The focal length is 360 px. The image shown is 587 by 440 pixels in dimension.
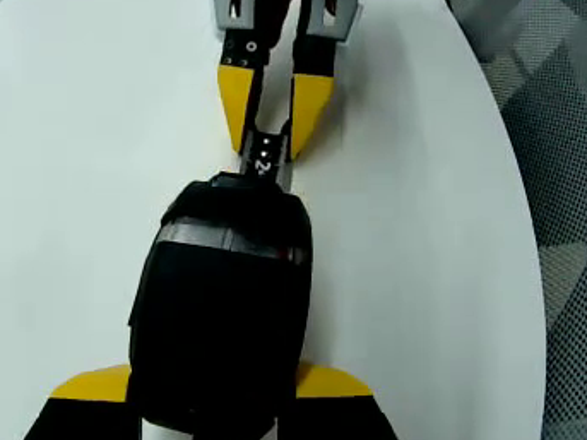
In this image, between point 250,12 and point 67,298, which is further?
point 250,12

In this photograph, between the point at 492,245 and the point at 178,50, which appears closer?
the point at 492,245

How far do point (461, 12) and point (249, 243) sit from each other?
405 mm

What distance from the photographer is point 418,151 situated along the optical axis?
0.755 ft

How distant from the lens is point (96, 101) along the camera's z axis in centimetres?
21.9

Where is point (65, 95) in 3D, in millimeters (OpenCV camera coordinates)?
(-167, -94, 220)

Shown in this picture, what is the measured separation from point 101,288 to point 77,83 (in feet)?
0.558

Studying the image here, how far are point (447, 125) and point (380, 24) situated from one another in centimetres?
13.2

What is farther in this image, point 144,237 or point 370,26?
point 370,26

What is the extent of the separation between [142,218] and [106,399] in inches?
4.71

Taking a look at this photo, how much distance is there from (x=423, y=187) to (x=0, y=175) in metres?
0.275

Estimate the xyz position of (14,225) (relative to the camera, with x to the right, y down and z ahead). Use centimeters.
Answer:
(-16.1, 0.5, 16.7)

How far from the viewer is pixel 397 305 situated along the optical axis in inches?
7.06

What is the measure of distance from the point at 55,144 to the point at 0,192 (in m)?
0.050

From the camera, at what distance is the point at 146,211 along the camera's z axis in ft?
0.605

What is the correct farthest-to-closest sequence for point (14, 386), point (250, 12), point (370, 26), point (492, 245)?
point (370, 26) → point (492, 245) → point (250, 12) → point (14, 386)

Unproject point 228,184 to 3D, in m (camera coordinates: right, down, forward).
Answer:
(-0.017, -0.010, 0.095)

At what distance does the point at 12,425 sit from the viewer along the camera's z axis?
116 millimetres

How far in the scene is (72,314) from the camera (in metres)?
0.151

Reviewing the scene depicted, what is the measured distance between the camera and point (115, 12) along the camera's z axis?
281 mm

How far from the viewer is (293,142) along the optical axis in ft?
0.658

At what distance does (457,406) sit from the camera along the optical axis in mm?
157

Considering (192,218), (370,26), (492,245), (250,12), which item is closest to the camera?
(192,218)
